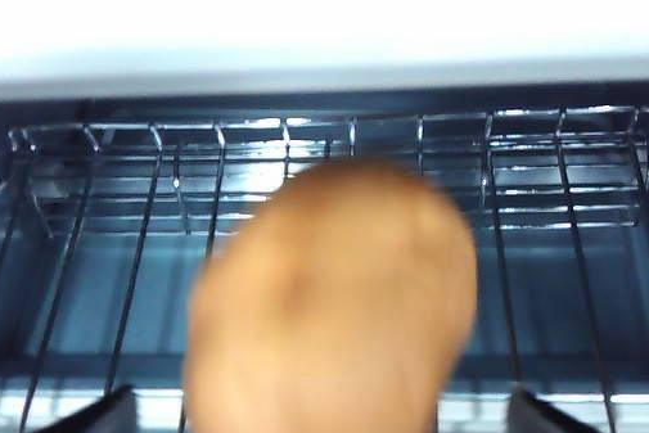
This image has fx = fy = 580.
Operator: Determine how far the end effector tips are from the potato at (334,311).
Robot: 0.026 m.
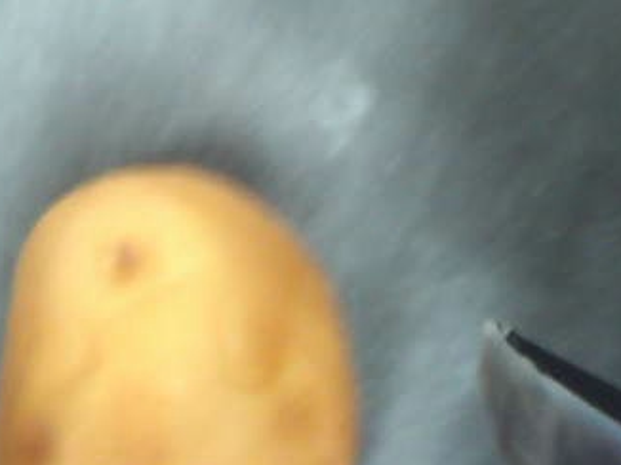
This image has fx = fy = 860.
Operator: Determine how far the end effector tips are from the potato at (176,437).
Robot: 0.009 m.
